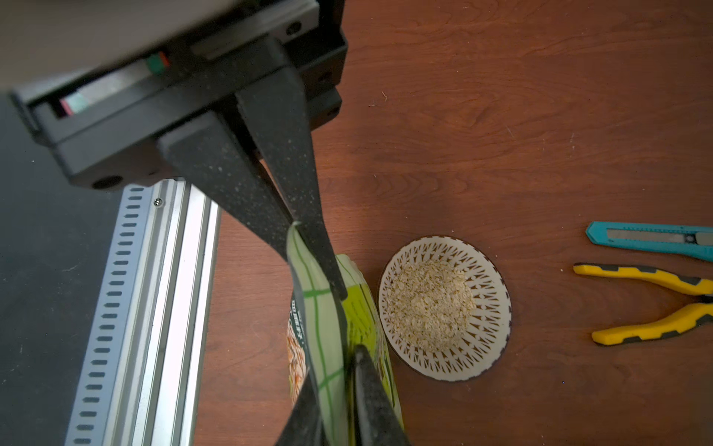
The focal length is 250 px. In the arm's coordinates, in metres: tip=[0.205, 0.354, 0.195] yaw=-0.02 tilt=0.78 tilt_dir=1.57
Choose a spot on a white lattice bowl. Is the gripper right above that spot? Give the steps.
White lattice bowl: pixel (446, 366)
Spot straight below the gripper: (345, 361)
Error right in the picture ≈ 0.088 m
Error up in the picture ≈ -0.028 m
Picture right, in the arm's axes = (cos(yaw), sin(yaw)) = (cos(-0.02), sin(-0.02)) = (1.000, -0.020)
Picture up, in the arm's axes = (-sin(yaw), cos(yaw)) = (0.020, 1.000)
Move = error right × picture right + error up × picture up = 0.088 × (1.000, -0.020) + (-0.028) × (0.020, 1.000) = (0.087, -0.030) m
Goal = tip + move = (0.205, 0.354) + (0.087, -0.030) = (0.292, 0.324) m
Length of the move = √(0.087² + (-0.030)²) = 0.092 m
Lined up (within 0.02 m)? 0.092 ≥ 0.02, so no
